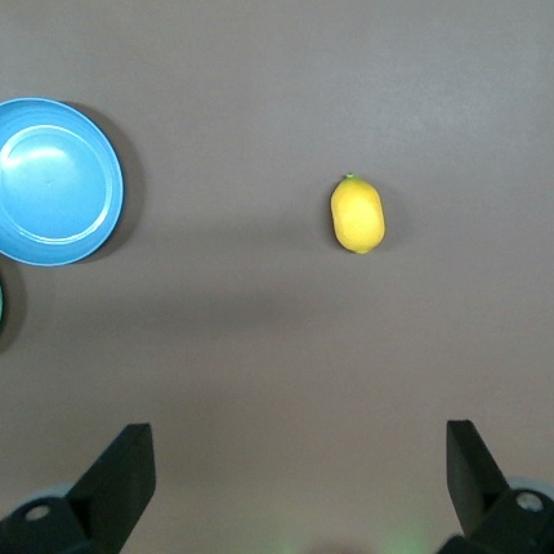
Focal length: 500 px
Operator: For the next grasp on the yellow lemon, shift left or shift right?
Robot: Right
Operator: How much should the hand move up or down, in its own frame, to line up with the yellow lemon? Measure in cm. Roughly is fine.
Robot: 7 cm up
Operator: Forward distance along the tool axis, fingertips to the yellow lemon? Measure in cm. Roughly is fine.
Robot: 41 cm
